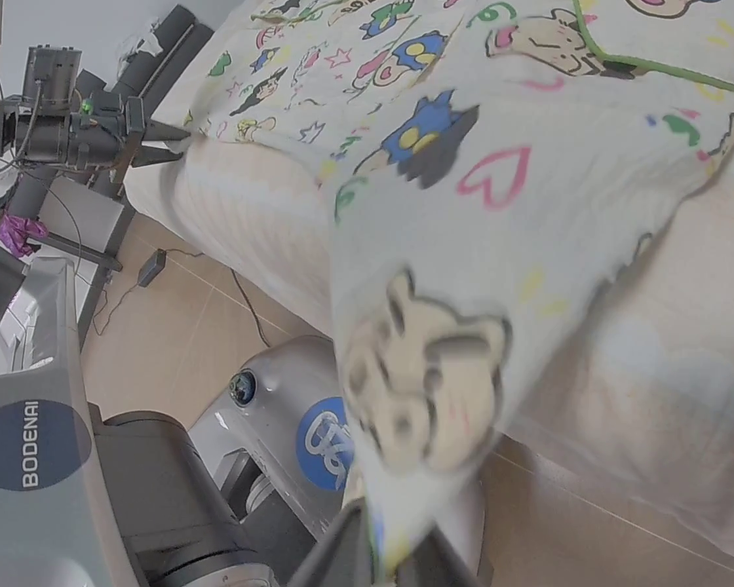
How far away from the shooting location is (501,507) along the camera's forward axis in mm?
453

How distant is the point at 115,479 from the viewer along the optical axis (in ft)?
0.616

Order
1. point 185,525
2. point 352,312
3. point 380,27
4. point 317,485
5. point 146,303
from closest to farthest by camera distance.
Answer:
point 352,312
point 185,525
point 380,27
point 317,485
point 146,303

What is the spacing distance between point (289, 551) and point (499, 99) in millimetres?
457

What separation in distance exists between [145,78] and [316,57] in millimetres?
2078

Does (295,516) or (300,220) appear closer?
(300,220)

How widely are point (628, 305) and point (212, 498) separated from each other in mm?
297

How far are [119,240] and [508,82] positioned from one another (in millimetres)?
2565

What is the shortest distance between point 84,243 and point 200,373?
160.1 cm

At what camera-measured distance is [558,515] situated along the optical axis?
0.405 meters

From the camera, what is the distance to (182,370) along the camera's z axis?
1037 millimetres

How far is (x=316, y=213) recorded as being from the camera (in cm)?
19.1

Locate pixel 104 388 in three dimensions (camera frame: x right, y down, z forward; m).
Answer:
(-1.332, 0.449, 1.409)

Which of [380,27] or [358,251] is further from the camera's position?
[380,27]

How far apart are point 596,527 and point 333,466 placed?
41.6cm

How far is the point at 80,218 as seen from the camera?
1.704m

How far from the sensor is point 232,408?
433 mm

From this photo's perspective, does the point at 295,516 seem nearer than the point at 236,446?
Yes

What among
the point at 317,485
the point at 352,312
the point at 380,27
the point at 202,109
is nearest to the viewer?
the point at 352,312

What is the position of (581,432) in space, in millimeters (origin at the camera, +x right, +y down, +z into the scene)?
(76, 48, 100)

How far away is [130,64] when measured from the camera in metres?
1.484

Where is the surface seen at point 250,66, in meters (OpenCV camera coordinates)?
(-0.137, -0.268, 0.349)

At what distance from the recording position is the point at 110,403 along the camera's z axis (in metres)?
1.319
